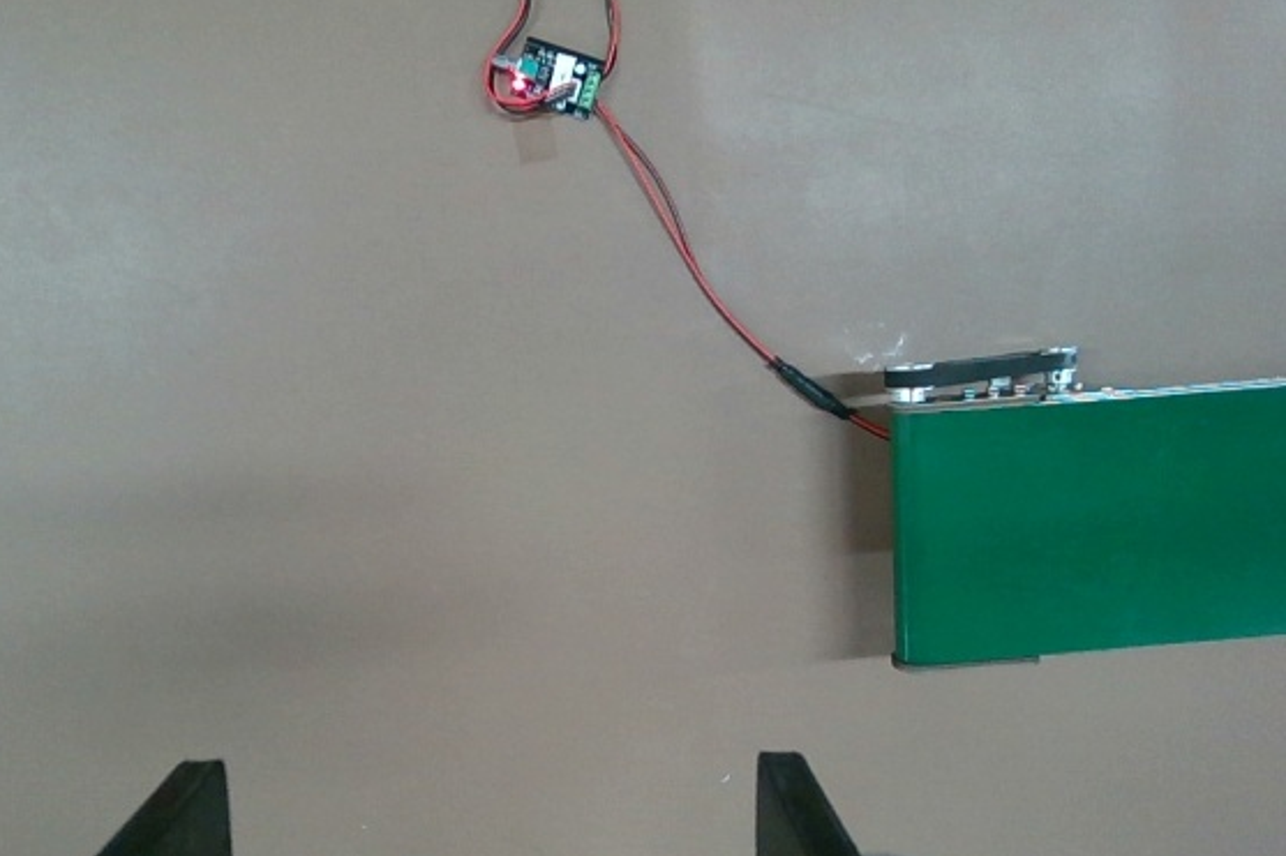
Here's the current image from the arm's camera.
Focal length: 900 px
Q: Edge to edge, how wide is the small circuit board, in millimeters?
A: 32 mm
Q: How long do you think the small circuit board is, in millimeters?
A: 50 mm
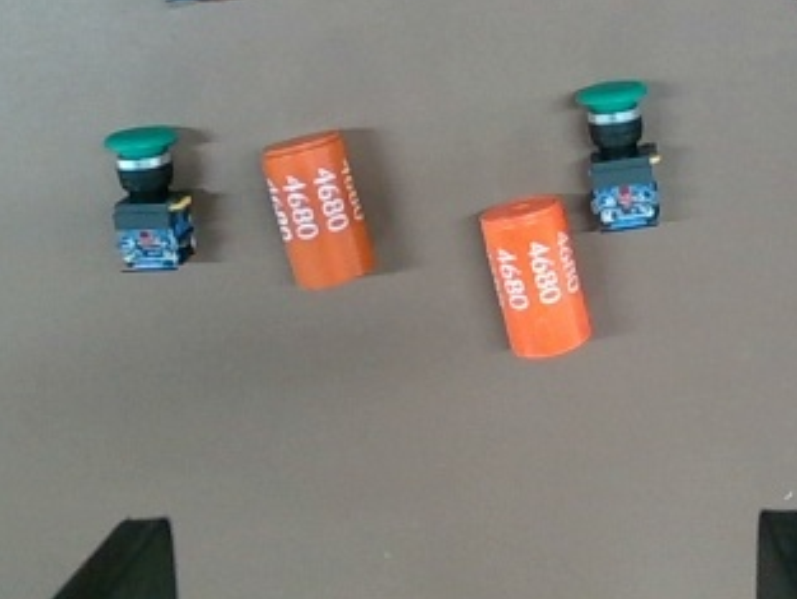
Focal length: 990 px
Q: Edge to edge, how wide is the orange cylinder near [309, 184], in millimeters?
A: 44 mm
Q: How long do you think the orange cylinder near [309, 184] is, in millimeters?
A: 82 mm
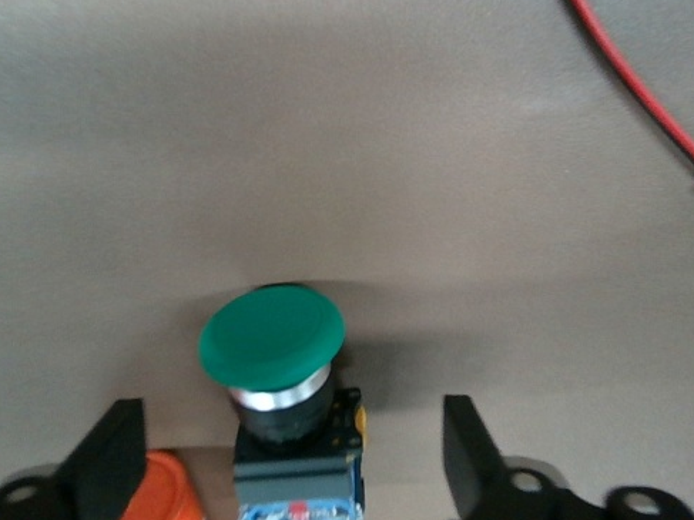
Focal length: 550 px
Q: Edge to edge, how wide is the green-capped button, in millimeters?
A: 37 mm
